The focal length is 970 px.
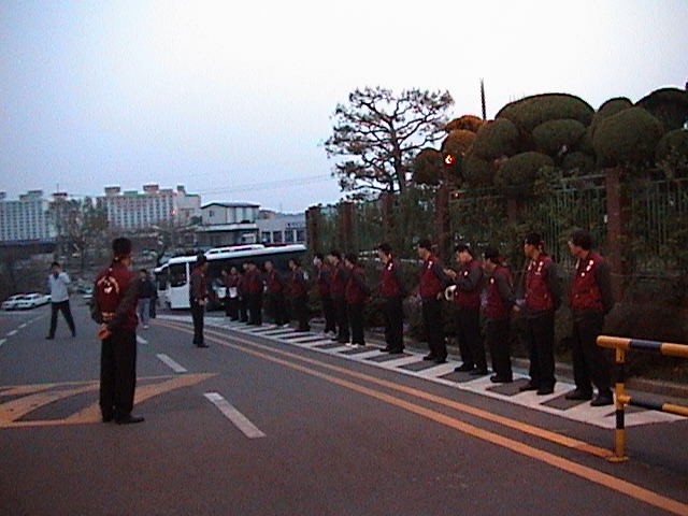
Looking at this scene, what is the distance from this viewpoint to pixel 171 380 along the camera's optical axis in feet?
45.2

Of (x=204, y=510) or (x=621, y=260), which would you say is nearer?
(x=204, y=510)

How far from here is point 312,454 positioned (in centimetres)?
835

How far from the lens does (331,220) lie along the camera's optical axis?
27.9m

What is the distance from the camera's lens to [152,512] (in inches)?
261

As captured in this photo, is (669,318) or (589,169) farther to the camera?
(589,169)

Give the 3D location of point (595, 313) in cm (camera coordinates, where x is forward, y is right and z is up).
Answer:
(1038, 268, -59)

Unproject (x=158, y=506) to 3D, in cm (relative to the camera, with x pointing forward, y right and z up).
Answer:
(677, -129, -174)

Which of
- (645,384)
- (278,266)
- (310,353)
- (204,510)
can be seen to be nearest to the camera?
(204,510)

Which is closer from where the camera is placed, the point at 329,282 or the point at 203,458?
the point at 203,458

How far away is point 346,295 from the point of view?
60.5 feet

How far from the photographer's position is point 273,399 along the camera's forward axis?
38.1ft

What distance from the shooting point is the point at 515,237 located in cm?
1722

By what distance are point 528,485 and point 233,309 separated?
23.6 m

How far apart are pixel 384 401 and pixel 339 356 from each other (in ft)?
18.2

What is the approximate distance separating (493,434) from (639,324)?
3.97m

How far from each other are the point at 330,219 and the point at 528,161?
933 centimetres

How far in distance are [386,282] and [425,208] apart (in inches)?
199

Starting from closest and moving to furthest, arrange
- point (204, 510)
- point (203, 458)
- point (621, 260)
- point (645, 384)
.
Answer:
point (204, 510) < point (203, 458) < point (645, 384) < point (621, 260)

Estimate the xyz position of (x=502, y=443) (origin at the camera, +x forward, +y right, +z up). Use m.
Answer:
(8.63, 1.41, -1.65)

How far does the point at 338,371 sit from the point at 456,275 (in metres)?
2.26

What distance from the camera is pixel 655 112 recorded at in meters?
20.3

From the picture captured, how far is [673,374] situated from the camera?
11359mm
